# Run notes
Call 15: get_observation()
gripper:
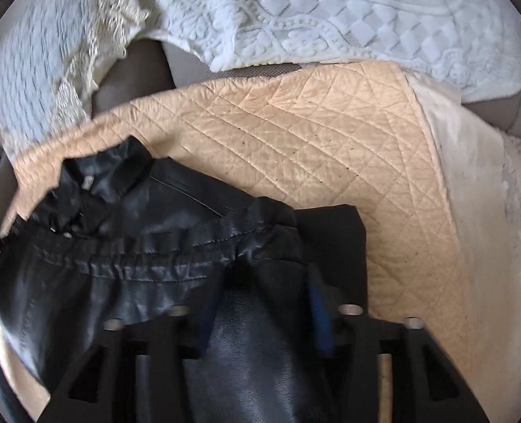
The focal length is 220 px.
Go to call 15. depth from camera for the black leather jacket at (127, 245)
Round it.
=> 16 cm
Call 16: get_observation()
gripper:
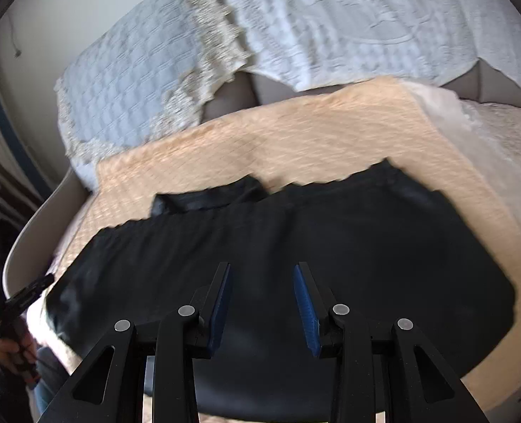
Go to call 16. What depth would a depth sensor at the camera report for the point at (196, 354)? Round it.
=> 6 cm
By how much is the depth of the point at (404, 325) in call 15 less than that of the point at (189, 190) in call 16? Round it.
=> 32 cm
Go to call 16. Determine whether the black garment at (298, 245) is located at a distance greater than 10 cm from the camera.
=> yes
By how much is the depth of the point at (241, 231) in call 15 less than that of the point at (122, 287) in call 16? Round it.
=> 11 cm
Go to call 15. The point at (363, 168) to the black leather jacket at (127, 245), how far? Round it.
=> 21 cm
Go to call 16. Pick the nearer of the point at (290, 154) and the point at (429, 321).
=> the point at (429, 321)
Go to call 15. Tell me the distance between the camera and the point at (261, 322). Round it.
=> 10 cm
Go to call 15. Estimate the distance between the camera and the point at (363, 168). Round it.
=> 18 cm
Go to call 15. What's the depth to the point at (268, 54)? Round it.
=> 21 cm
